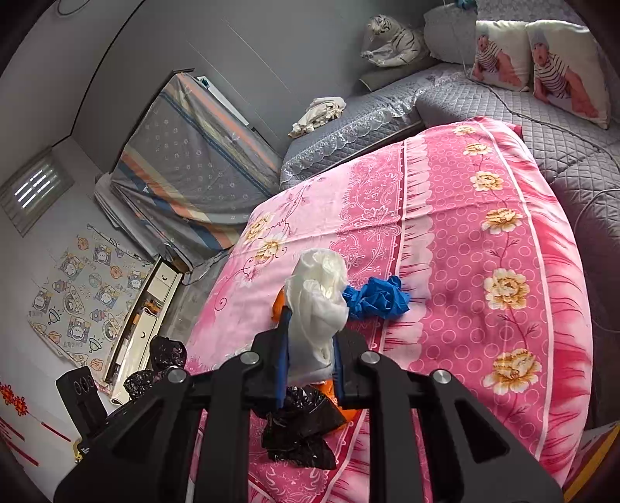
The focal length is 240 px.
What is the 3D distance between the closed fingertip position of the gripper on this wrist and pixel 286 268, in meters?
0.313

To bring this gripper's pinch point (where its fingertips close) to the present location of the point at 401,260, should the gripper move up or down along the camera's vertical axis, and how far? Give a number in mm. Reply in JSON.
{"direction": "up", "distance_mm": 24}

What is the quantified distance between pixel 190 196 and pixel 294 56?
1674mm

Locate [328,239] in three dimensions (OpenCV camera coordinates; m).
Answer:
(0.032, -0.021, 0.417)

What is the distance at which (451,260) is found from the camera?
0.775ft

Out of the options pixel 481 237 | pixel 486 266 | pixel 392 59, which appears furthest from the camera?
pixel 392 59

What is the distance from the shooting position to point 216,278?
2248 mm

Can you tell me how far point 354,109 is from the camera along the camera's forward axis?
144.2 centimetres

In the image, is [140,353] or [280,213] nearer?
[280,213]

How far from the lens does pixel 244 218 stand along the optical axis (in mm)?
2244

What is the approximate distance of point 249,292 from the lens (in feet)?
1.556

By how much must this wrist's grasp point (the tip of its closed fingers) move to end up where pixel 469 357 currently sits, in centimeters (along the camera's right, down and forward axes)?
(14.1, 5.8, 3.1)

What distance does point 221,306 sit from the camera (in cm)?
51.5

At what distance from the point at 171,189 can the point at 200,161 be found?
486 mm

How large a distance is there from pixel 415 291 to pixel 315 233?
0.244m

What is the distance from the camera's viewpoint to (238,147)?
5.806 ft

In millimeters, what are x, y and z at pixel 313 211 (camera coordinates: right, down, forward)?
(7, -87, 511)

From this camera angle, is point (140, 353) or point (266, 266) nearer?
point (266, 266)

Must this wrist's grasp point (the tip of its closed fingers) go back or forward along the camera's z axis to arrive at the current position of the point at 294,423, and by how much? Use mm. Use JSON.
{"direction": "forward", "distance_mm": 52}

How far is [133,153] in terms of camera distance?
173.7 centimetres

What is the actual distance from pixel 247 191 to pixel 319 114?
925mm

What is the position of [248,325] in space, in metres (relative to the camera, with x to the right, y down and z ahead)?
(-0.113, 0.136, 0.411)

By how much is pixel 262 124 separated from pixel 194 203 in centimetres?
104.0

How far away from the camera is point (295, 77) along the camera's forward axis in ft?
5.772

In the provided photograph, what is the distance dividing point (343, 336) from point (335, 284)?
0.076 feet

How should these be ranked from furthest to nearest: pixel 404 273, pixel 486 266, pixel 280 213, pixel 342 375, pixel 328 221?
1. pixel 280 213
2. pixel 328 221
3. pixel 404 273
4. pixel 486 266
5. pixel 342 375

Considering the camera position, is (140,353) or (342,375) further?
(140,353)
